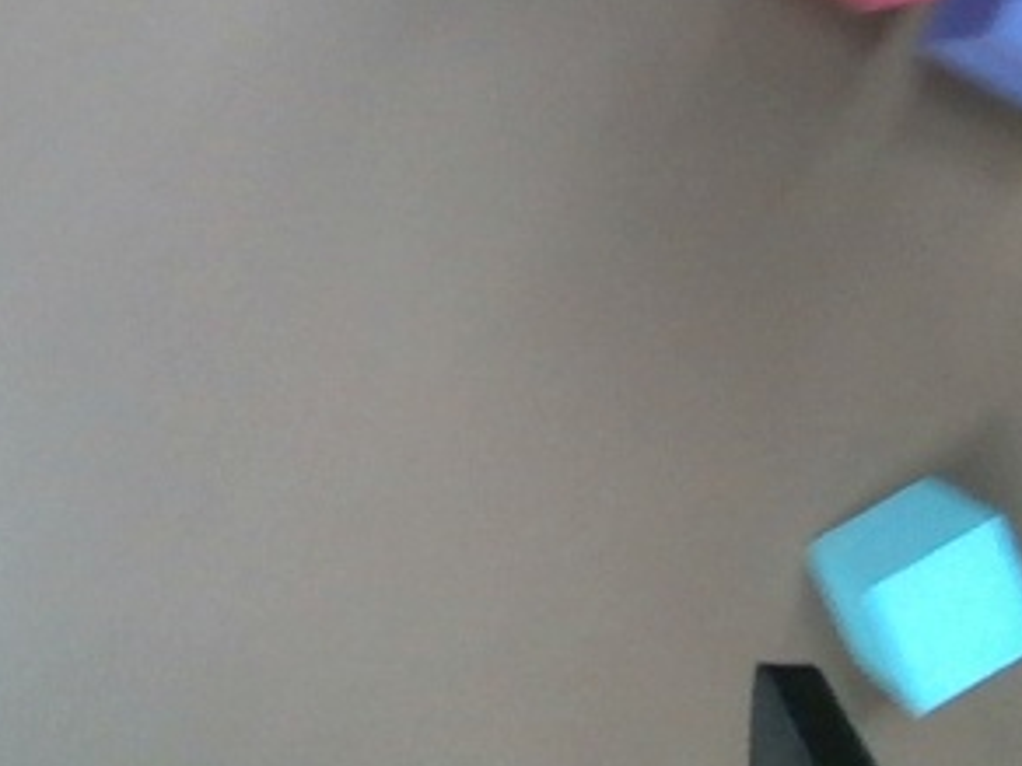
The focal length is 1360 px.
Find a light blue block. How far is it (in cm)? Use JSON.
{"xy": [925, 575], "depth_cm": 53.4}
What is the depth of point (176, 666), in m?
0.55
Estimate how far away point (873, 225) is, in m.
0.58
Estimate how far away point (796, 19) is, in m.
0.57
